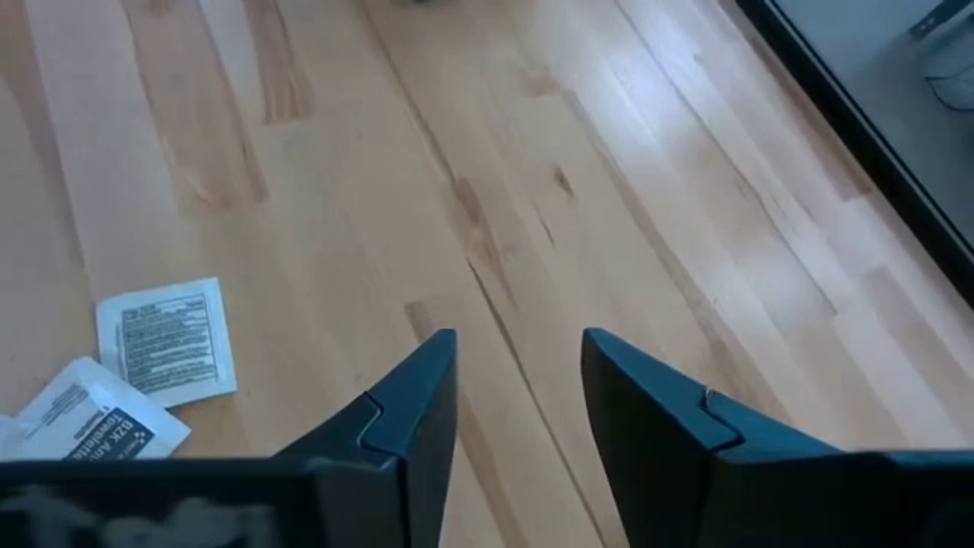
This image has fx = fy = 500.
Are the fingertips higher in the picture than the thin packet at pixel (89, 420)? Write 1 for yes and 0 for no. 1.
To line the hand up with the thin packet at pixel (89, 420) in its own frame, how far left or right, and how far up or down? It's 0.173 m to the left and 0.073 m down in the gripper's frame.
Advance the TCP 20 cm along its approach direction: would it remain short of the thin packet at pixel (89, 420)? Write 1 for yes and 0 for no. 0
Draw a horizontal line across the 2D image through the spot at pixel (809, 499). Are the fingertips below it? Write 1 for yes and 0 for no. 0.
